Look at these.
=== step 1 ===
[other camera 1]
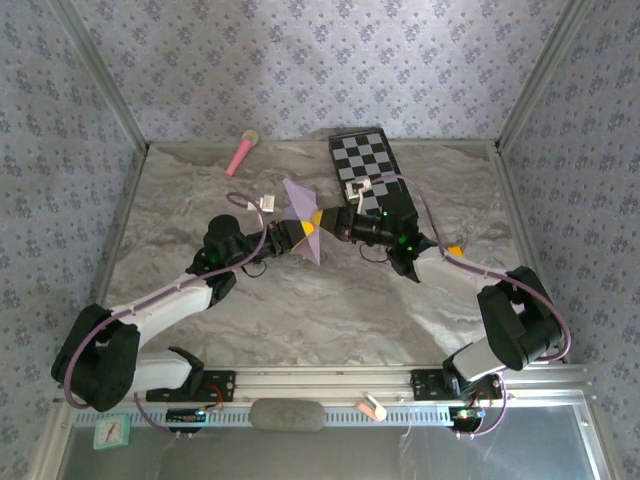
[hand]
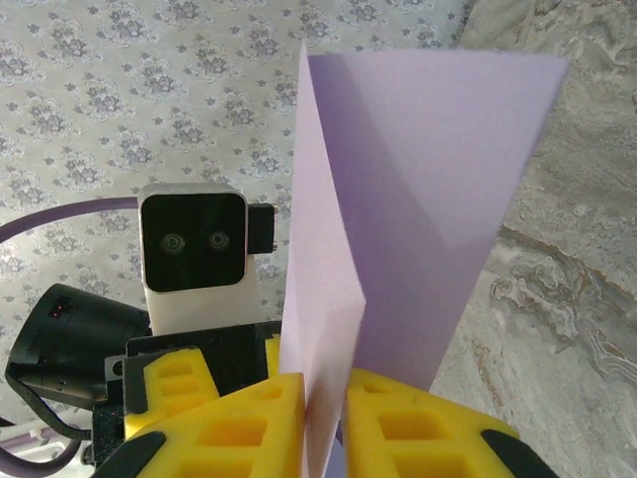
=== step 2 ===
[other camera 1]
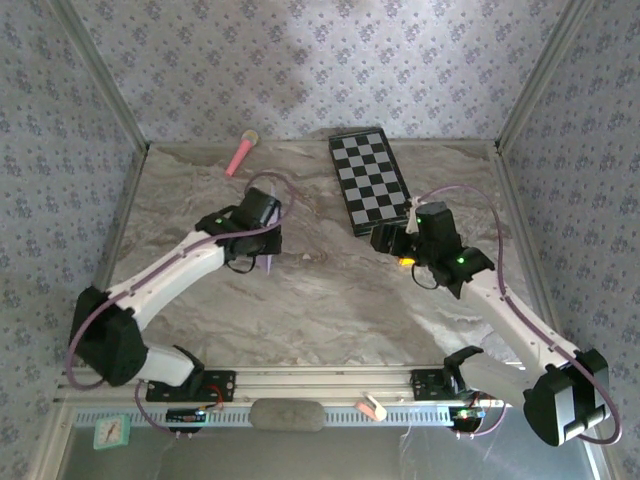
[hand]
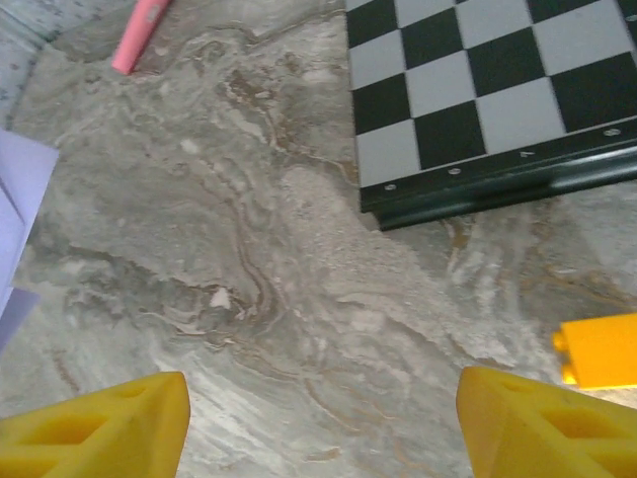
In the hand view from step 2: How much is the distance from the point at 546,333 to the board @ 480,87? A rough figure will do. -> A string stretched from the point at 546,333 to the board @ 480,87 would measure 6 in.
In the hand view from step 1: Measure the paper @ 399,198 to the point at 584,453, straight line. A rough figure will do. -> Between the paper @ 399,198 and the point at 584,453, the distance is 11 in.
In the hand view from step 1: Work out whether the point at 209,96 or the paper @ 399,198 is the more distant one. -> Looking at the point at 209,96 and the paper @ 399,198, the one further back is the point at 209,96.
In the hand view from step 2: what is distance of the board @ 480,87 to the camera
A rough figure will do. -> Measured from the camera, the board @ 480,87 is 10 in away.
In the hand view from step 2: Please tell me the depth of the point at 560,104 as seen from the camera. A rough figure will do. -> The point at 560,104 is at a depth of 9 in.
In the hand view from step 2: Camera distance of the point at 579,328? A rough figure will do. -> The distance from the camera to the point at 579,328 is 7 in.
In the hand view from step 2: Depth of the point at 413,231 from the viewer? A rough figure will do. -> The point at 413,231 lies at roughly 11 in from the camera.
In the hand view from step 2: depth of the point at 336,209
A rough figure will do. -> Along the camera's viewing axis, the point at 336,209 is 12 in out.
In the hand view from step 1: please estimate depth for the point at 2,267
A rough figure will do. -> The camera sees the point at 2,267 at a depth of 23 in.
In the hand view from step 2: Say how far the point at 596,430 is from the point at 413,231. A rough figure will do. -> The distance of the point at 596,430 from the point at 413,231 is about 8 in.
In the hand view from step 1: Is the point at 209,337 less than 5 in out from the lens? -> nope
